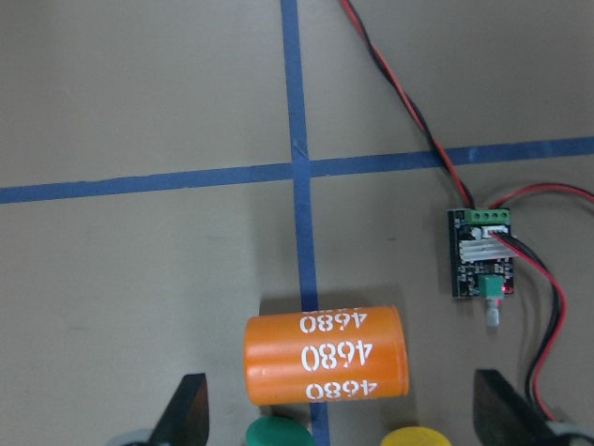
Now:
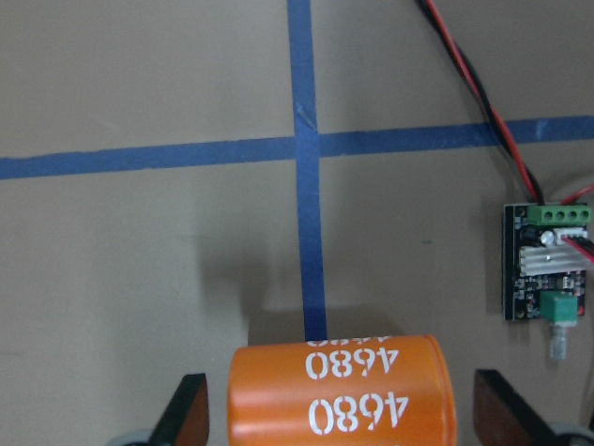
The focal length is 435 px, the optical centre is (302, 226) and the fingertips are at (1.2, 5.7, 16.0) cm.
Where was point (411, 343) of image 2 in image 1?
[377, 310]
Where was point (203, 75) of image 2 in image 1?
[225, 120]
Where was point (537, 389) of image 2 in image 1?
[481, 352]
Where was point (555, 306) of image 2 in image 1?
[486, 284]
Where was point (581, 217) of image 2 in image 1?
[501, 217]
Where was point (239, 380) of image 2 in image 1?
[251, 337]
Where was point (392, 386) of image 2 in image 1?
[361, 336]
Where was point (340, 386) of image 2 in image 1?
[324, 337]
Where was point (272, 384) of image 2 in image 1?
[275, 338]
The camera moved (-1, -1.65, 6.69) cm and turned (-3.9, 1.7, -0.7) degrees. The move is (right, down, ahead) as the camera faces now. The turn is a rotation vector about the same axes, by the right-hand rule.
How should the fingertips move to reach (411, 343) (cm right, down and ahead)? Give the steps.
Match in image 1: (377, 310)
Lens distortion: small
With the camera's turn undone = (377, 310) rotated by (3.9, -1.7, 0.7) degrees = (362, 280)
Parallax in y = 280 − 343 = -63 px
Pixels from centre = 280 − 226 = 54 px
Depth = (focal length × move down − pixels from centre × move ahead) / parallax = (435 × (-1.65) − 54 × 6.69) / (-63) = (-717.75 − 361.26) / (-63) = -1079.01 / (-63) = 17.1 cm
Right of the camera = (x − centre x) × depth / focal length = (411 − 302) × 17.1 / 435 = 4.3 cm
Down from the camera = (y − centre y) × depth / focal length = (343 − 226) × 17.1 / 435 = 4.6 cm
From the fingertips = (right, down, depth) − fingertips = (4.3, 4.6, 17.1) − (1.2, 5.7, 16.0) = (3.1, -1.1, 1.1) cm
If I closed now, would that point be between the fingertips? maybe
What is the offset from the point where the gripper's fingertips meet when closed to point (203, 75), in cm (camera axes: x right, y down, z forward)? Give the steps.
Match in image 1: (225, 120)
Lens distortion: small
With the camera's turn undone = (225, 120) rotated by (3.9, -1.7, 0.7) degrees = (212, 86)
Parallax in y = 86 − 75 = 11 px
Pixels from centre = 86 − 226 = -140 px
Depth = (focal length × move down − pixels from centre × move ahead) / parallax = (435 × (-1.65) − (-140) × 6.69) / 11 = (-717.75 − (-936.6)) / 11 = 218.85 / 11 = 19.9 cm
Right of the camera = (x − centre x) × depth / focal length = (203 − 302) × 19.9 / 435 = -4.5 cm
Down from the camera = (y − centre y) × depth / focal length = (75 − 226) × 19.9 / 435 = -6.9 cm
From the fingertips = (right, down, depth) − fingertips = (-4.5, -6.9, 19.9) − (1.2, 5.7, 16.0) = (-5.7, -12.6, 3.9) cm
If I closed now, would that point be between the fingertips? no
